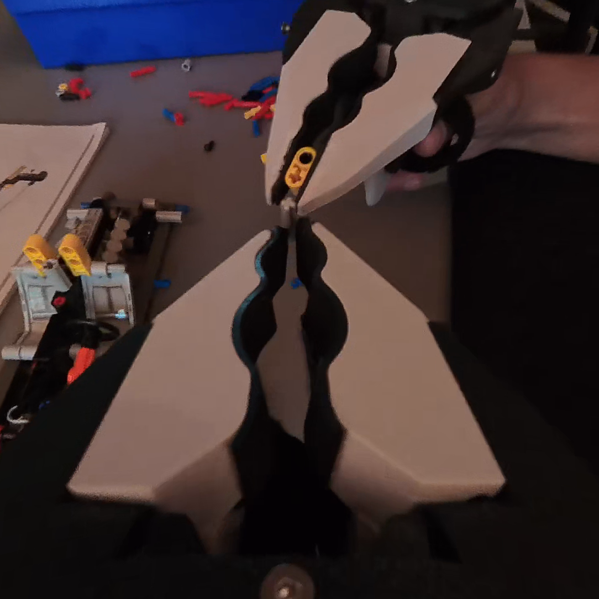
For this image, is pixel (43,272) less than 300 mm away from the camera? Yep.
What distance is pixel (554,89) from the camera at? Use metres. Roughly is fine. 0.27 m.
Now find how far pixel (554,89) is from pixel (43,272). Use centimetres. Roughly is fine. 30 cm.
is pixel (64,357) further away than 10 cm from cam Yep.
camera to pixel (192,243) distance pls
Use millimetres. 284 mm.
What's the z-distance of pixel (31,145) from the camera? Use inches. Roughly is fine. 14 in.
